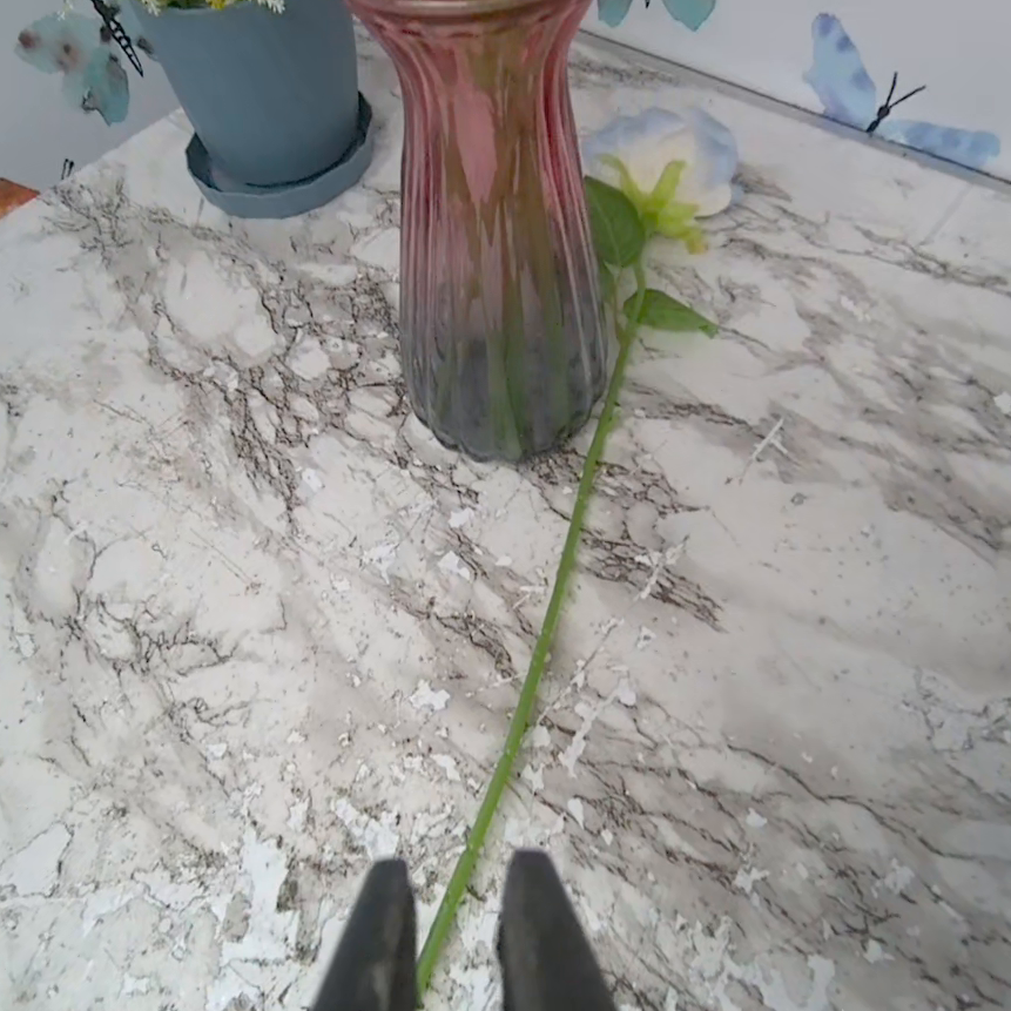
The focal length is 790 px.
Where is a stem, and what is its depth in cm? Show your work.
Location: (544, 645)
Endpoints: (430, 983), (639, 319)
Size in pixels = sqrt((639 - 430)^2 + (983 - 319)^2) = 696 px
Real size: about 31.3 cm
Depth = focal length * real size / size in pixels = 790 * 31.3 / 696 = 35.5 cm
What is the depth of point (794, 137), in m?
0.518
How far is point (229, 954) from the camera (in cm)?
29.0
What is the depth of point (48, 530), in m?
0.410
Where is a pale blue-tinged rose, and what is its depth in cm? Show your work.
Location: (661, 155)
Endpoints: (621, 117), (723, 209)
Size in pixels = sqrt((723 - 621)^2 + (209 - 117)^2) = 137 px
Real size: about 7.6 cm
Depth = focal length * real size / size in pixels = 790 * 7.6 / 137 = 43.8 cm
